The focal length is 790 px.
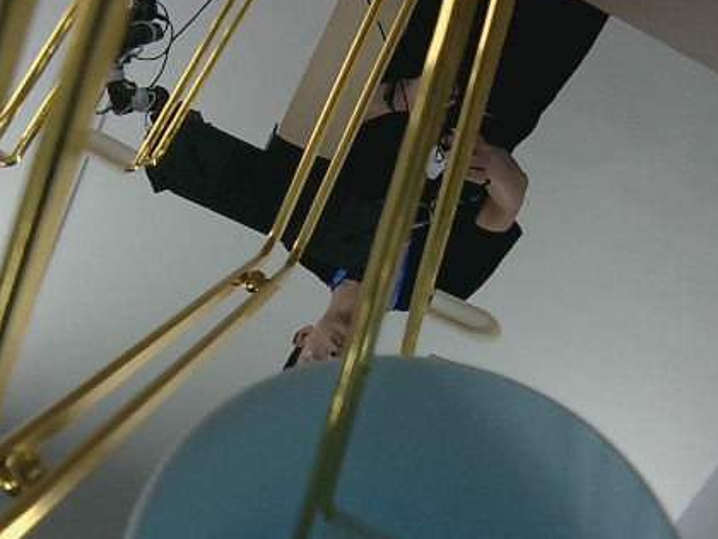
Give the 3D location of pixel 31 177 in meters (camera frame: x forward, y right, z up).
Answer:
(0.082, -0.034, 0.010)

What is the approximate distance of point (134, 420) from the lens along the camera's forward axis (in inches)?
6.55

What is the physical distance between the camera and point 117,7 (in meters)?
0.08

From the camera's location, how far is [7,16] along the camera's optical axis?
81mm

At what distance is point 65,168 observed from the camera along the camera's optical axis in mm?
83

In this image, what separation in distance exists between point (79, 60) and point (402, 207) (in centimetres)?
9.4

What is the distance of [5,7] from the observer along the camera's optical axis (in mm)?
80

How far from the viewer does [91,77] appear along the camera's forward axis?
0.08 metres

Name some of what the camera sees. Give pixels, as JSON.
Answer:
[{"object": "cup", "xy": [549, 526]}]

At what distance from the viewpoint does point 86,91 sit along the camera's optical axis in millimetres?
81

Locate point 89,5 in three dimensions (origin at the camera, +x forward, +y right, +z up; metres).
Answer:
(0.079, -0.027, 0.027)

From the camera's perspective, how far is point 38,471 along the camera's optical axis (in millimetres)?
135
